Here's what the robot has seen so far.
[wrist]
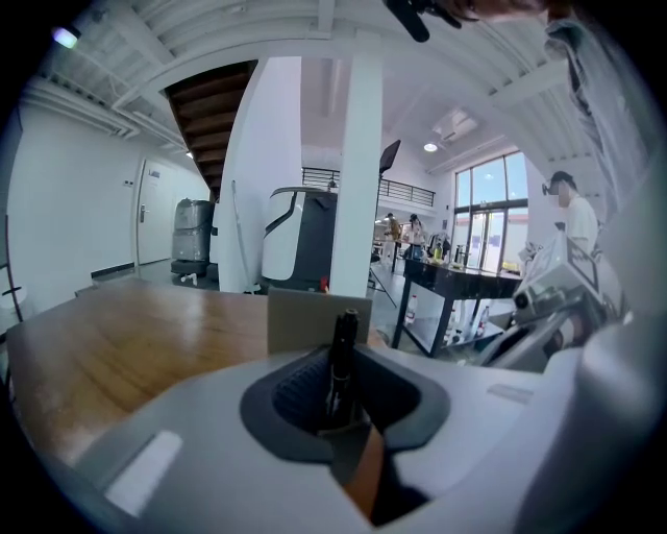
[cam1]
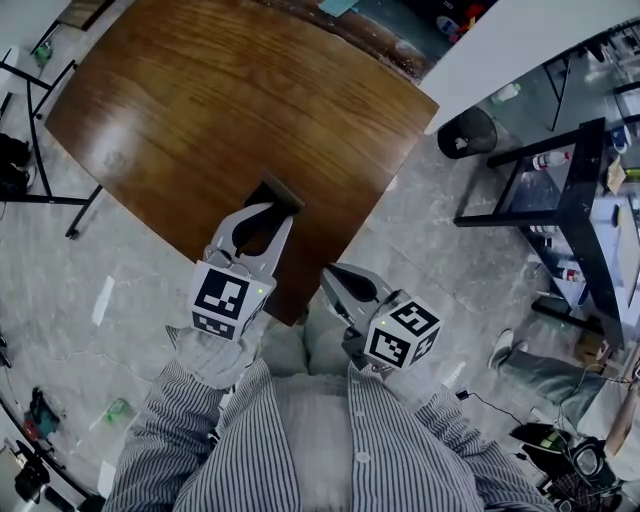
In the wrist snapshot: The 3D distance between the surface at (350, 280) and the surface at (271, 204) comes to 973 millimeters.
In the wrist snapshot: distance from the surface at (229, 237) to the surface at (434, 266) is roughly 1342 millimeters
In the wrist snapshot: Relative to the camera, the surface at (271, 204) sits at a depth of 1261 millimeters.
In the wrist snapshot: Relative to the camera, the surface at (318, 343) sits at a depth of 118 millimeters.
